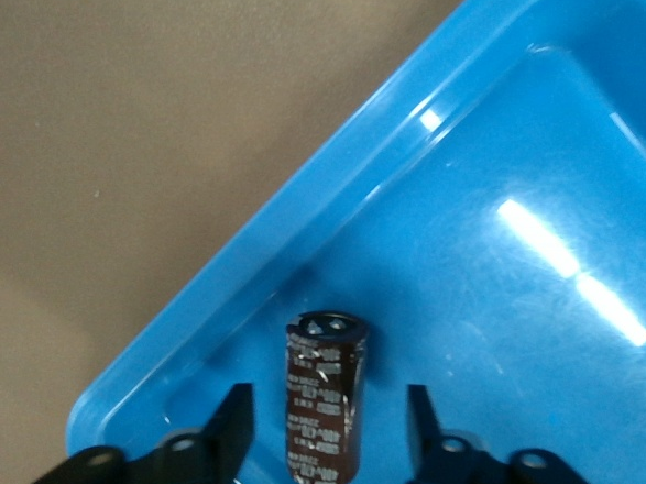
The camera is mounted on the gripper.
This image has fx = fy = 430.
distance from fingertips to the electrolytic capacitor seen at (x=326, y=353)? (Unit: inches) 1.5 inches
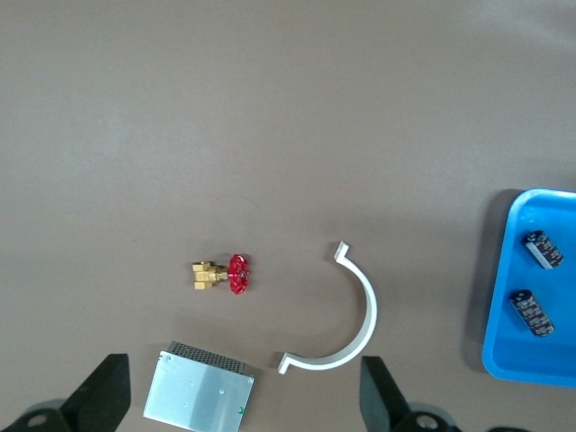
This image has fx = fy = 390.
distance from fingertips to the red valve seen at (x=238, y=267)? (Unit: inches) 13.4 inches
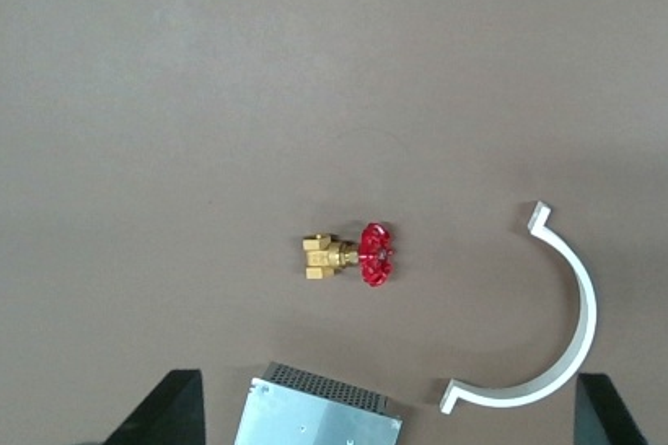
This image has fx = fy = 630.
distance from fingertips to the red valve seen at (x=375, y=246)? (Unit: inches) 13.7 inches
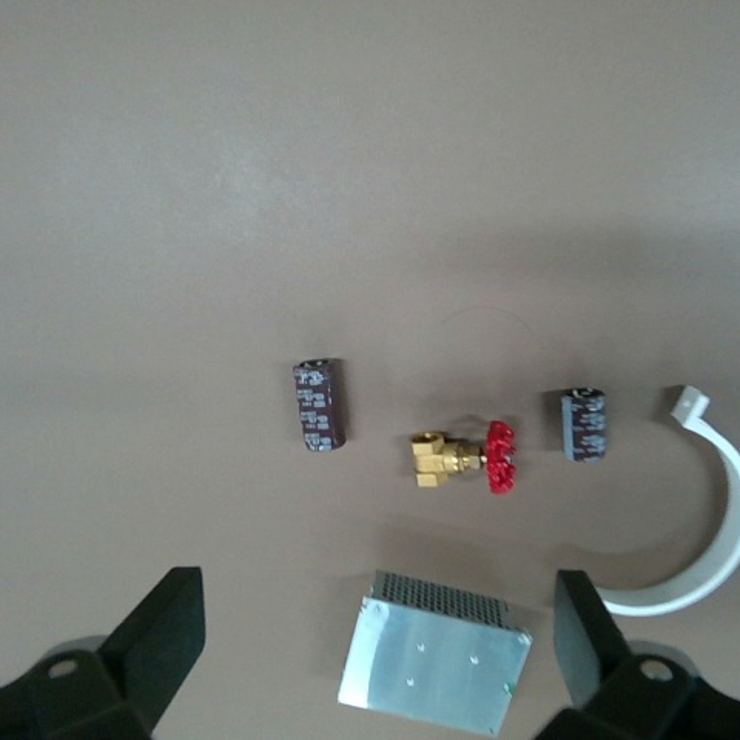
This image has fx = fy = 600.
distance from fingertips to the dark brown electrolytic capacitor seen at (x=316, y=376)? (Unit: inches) 10.2 inches
